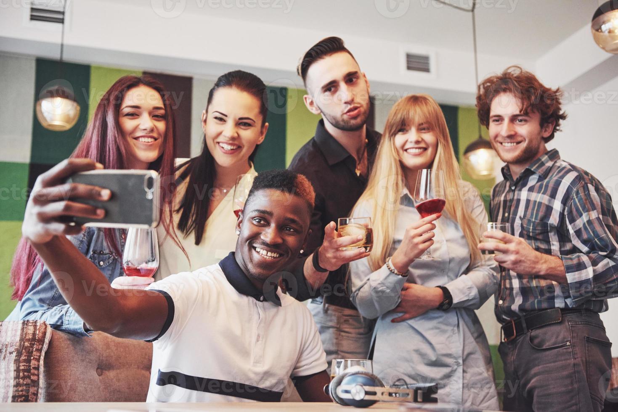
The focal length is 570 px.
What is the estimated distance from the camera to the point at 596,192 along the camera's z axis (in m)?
2.48

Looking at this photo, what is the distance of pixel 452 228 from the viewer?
249cm

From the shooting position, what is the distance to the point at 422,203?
7.15 feet

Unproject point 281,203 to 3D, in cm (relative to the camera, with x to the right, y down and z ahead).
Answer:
(-9, -1, 191)

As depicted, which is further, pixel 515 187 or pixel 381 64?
pixel 381 64

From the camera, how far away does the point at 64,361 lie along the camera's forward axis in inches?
81.8

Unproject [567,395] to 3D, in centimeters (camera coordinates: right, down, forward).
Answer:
(102, 75, 224)

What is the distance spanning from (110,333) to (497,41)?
3817mm

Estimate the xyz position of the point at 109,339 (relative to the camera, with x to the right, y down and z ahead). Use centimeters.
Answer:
(-78, 53, 223)

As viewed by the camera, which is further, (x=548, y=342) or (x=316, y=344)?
(x=548, y=342)

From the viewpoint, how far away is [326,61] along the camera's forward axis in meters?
2.91

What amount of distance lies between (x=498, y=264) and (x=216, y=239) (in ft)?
4.20

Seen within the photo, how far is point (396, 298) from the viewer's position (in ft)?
7.42

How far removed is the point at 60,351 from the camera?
207 centimetres

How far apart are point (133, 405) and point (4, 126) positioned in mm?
3036

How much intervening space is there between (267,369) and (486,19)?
3229mm

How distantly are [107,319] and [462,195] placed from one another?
1.71 meters

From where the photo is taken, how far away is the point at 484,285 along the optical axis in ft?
7.81

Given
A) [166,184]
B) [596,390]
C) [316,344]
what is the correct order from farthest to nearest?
1. [166,184]
2. [596,390]
3. [316,344]

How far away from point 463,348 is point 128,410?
1.59 metres

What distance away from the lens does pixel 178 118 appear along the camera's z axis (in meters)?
3.43

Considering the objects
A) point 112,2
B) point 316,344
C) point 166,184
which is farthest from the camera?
point 112,2

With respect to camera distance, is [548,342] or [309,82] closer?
[548,342]
